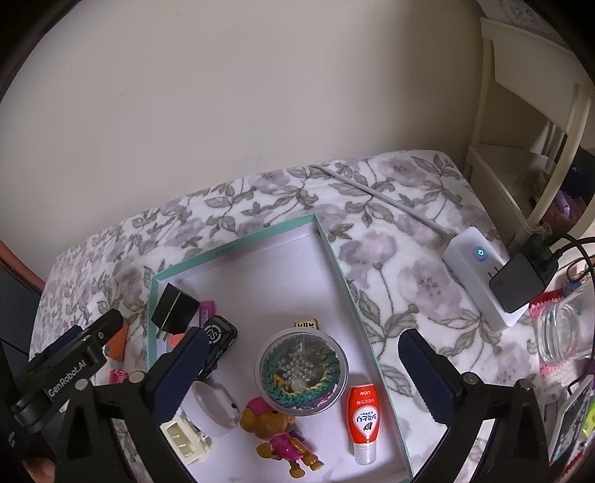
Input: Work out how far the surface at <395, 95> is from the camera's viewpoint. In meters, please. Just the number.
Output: 0.267
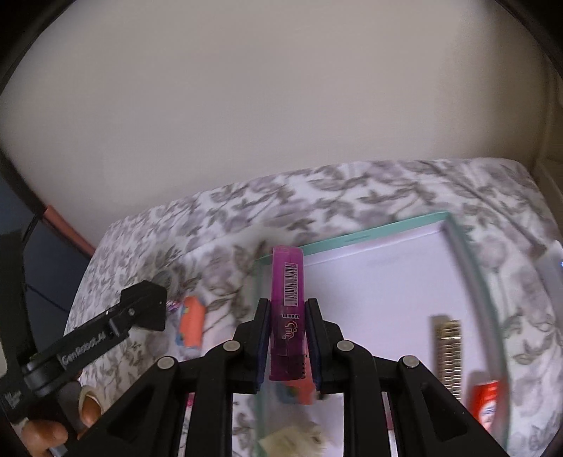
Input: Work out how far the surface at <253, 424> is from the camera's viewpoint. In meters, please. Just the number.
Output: 0.152
